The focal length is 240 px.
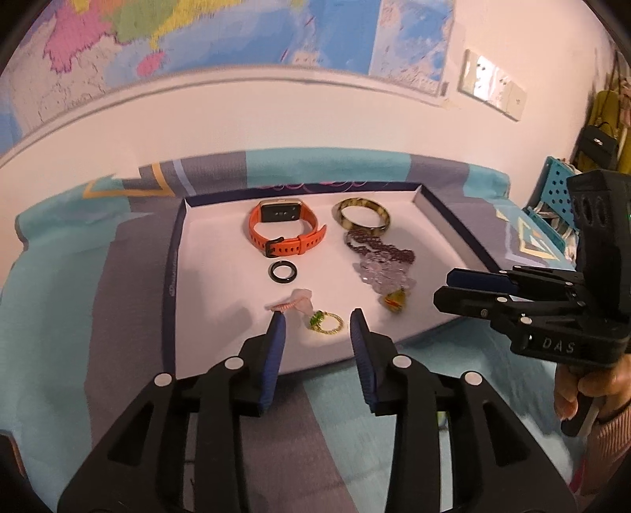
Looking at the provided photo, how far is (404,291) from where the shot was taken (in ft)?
0.638

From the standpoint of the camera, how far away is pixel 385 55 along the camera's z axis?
9.32 inches

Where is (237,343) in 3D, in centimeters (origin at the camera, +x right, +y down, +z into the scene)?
(-5.4, 6.0, 15.2)

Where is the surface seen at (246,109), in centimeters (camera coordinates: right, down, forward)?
(-8.5, -17.7, 24.8)

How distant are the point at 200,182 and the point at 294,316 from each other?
0.210 m

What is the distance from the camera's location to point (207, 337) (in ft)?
0.494

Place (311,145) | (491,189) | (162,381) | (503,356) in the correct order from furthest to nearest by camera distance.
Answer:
(491,189), (311,145), (503,356), (162,381)

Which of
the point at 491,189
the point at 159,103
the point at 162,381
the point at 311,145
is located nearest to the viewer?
the point at 162,381

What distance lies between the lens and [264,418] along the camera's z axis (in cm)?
12.1

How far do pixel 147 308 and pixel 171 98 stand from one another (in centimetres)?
23.4

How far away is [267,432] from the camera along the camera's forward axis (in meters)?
0.115

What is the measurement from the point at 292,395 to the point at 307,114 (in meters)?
0.306

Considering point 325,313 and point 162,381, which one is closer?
point 162,381

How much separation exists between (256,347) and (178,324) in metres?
0.102

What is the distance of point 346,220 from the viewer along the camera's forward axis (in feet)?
0.819

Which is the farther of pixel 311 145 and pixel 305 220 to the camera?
pixel 311 145

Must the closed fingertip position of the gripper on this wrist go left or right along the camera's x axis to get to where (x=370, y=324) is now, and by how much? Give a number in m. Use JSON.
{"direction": "right", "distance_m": 0.041}

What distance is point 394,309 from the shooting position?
18.5 cm

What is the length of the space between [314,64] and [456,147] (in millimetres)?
311

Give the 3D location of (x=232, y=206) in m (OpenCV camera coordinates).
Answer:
(-0.088, -0.050, 0.239)

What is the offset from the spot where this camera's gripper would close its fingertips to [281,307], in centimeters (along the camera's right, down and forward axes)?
(-2.6, 0.4, 4.5)

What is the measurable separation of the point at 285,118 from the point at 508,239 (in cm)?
37.6

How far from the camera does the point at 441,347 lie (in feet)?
0.552

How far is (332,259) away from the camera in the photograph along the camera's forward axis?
0.220 metres

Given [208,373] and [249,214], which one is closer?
[208,373]

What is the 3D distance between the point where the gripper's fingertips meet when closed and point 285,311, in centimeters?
5.2

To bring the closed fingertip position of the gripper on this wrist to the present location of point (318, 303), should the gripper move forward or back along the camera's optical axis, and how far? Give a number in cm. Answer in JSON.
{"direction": "forward", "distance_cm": 5.5}
